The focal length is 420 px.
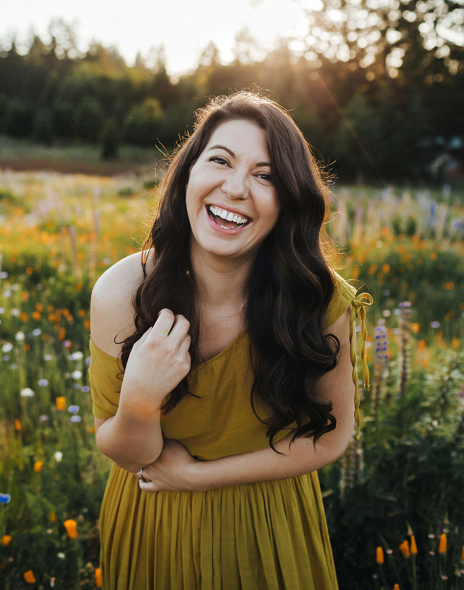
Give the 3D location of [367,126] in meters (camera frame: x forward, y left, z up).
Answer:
(28.88, -9.28, 11.56)

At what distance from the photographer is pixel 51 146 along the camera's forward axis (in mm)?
40344

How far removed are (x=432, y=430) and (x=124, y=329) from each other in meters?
1.87

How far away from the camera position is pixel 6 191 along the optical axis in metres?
10.6

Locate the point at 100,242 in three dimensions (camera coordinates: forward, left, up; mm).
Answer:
(6590, 2048, 822)

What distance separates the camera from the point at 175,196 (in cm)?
162

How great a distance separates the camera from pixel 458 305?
4.91 meters

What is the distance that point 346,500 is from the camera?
2.08m

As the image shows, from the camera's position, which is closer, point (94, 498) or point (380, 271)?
point (94, 498)

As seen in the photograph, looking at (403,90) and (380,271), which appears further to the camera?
(403,90)

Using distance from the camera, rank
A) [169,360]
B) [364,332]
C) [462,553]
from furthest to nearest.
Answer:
[462,553] → [364,332] → [169,360]

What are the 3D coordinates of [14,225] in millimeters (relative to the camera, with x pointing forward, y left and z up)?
(7191, 3708, 1177)

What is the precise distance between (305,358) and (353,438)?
0.85 meters

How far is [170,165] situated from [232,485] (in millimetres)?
1257

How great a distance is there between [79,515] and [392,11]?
43.5m

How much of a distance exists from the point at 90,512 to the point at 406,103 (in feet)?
124

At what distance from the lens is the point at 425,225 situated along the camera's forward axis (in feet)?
23.9

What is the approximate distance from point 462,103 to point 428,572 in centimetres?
3707

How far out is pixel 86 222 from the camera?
7582mm

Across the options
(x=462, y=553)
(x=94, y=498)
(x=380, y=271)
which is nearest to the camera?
(x=462, y=553)

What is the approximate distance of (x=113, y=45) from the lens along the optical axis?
70812 mm

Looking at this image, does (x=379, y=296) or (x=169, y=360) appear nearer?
(x=169, y=360)

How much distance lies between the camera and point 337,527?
2092mm
